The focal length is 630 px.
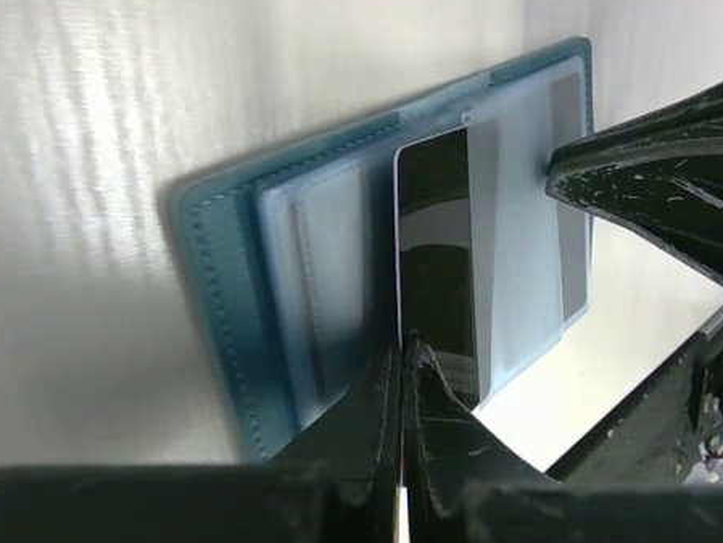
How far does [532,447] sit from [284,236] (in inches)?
6.69

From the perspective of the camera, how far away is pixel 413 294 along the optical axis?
154 mm

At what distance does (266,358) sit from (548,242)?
0.365 feet

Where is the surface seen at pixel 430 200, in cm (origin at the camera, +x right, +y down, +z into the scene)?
(1.7, -1.7, 15.3)

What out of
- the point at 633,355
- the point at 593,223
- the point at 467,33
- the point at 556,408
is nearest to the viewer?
the point at 467,33

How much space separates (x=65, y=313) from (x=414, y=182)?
79 millimetres

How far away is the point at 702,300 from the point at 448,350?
0.965 feet

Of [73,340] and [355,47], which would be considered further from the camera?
[355,47]

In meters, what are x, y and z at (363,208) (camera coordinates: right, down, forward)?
(0.001, -0.014, 0.138)

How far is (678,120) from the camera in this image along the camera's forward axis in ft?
0.54

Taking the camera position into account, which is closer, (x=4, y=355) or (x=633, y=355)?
(x=4, y=355)

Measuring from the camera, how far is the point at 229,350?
12.7 cm

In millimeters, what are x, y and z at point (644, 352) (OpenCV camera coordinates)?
(153, 43, 328)

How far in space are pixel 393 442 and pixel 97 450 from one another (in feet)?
0.19

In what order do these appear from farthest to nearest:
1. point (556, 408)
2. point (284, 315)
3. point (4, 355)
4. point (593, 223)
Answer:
point (556, 408), point (593, 223), point (284, 315), point (4, 355)

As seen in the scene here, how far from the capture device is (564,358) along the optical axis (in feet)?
0.83

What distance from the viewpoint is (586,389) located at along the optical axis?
27.9 cm

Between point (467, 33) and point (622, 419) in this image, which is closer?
point (467, 33)

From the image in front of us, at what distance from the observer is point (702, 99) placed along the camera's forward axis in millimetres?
162

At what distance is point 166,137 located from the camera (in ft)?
0.36

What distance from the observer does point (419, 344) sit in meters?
0.14

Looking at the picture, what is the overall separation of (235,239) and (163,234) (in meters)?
0.01

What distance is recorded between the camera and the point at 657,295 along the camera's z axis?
0.32 meters
